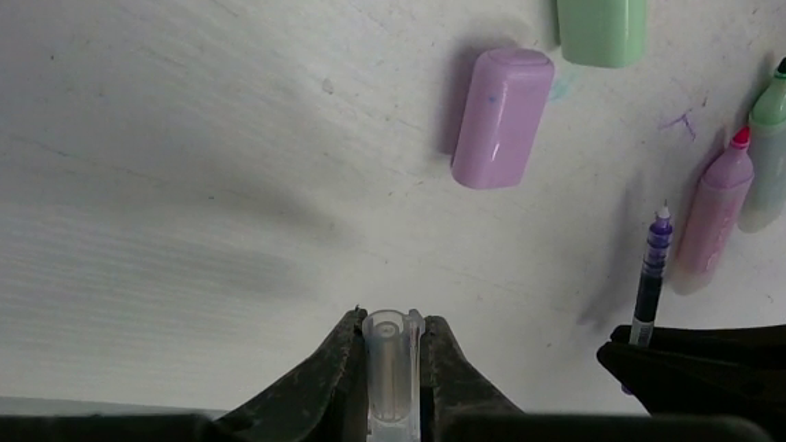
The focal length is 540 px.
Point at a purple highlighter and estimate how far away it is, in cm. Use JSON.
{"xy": [512, 81], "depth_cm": 14.4}
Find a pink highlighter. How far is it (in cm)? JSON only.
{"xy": [724, 184], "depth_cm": 23.3}
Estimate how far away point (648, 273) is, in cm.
23.0
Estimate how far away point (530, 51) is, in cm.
14.6
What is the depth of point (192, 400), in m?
0.202
